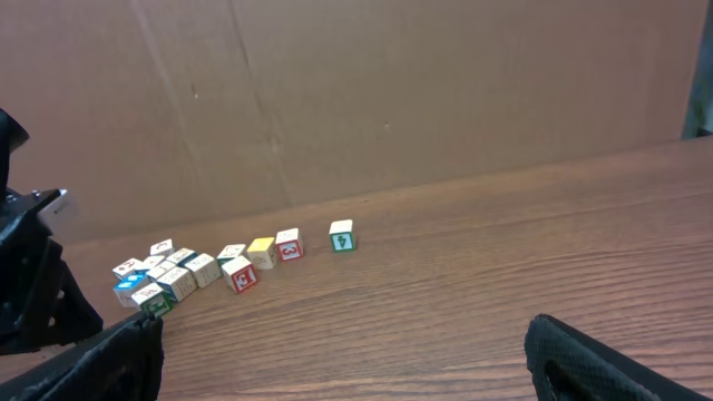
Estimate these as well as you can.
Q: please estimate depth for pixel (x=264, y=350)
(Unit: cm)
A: approximately 35.1 centimetres
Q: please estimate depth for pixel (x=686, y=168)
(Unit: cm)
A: approximately 49.7 centimetres
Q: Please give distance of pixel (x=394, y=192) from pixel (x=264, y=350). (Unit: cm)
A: approximately 35.1 centimetres
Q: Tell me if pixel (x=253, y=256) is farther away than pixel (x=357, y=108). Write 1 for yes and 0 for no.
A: 0
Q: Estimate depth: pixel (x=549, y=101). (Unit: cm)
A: approximately 56.5 centimetres
